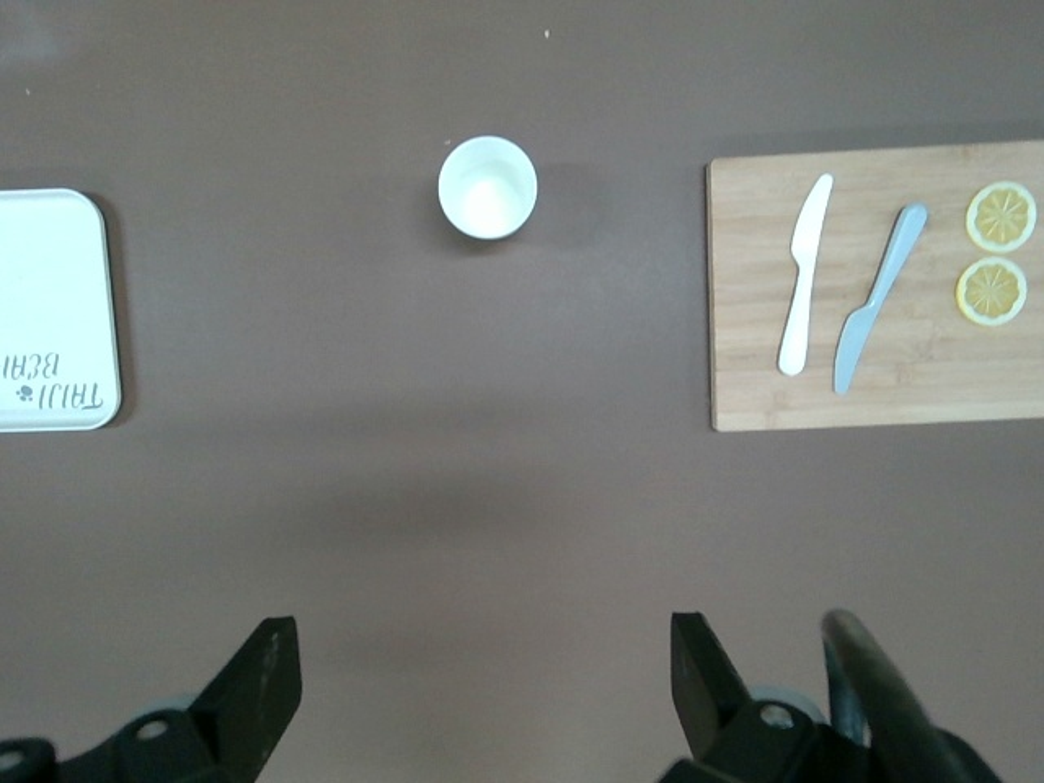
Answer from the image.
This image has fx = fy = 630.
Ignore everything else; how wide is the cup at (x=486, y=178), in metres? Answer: 0.076 m.
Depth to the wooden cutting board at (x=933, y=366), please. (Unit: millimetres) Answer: 554 mm.
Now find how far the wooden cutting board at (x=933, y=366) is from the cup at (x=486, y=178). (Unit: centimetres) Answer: 42.4 cm.
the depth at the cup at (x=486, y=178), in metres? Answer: 0.528 m.
